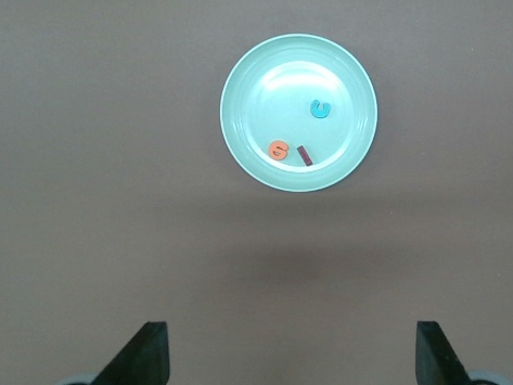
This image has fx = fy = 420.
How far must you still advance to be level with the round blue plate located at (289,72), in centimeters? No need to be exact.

39

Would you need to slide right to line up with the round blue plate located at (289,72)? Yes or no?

No

